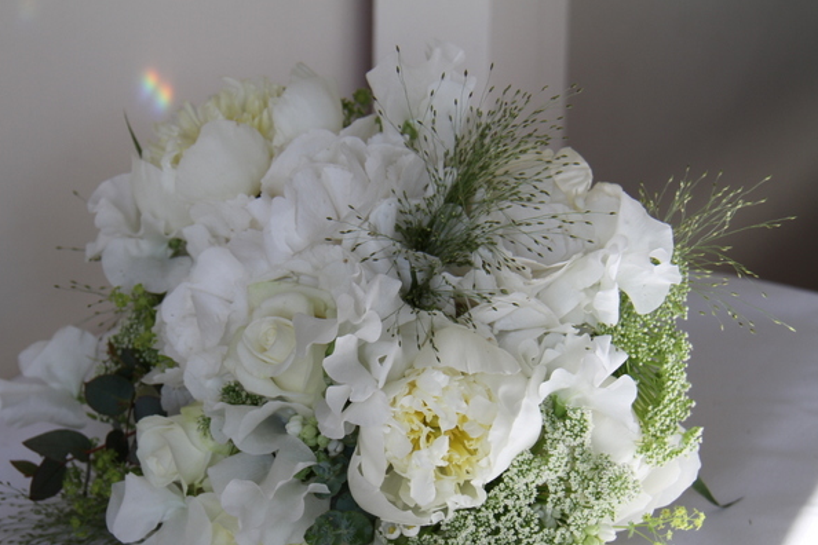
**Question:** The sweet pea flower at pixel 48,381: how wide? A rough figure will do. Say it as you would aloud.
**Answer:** forty-three millimetres

